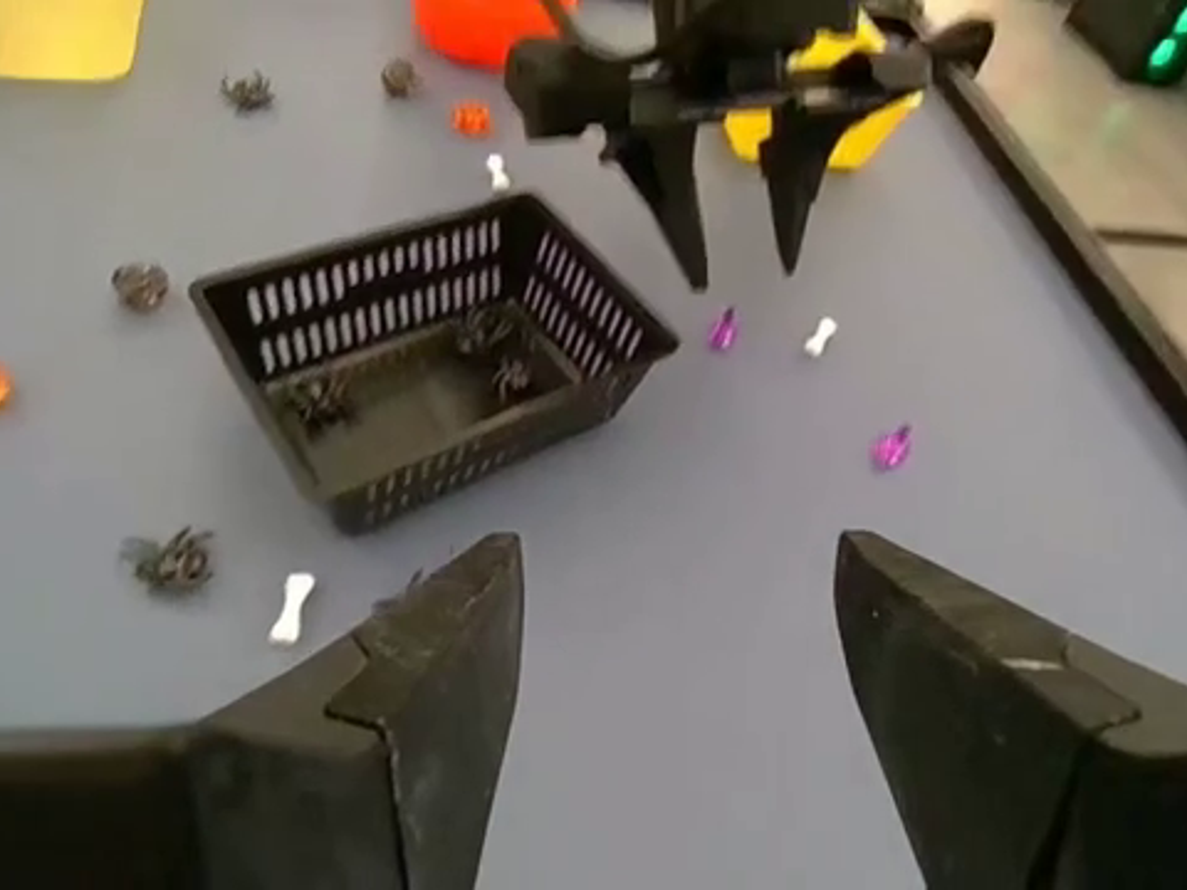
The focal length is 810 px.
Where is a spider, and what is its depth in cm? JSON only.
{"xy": [171, 564], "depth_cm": 28.0}
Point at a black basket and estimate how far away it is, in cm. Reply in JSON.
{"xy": [347, 310], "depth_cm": 33.6}
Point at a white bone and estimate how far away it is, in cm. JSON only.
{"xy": [297, 584], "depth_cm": 28.3}
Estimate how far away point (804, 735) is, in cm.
28.7
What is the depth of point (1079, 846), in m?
0.061
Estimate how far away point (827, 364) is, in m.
0.412
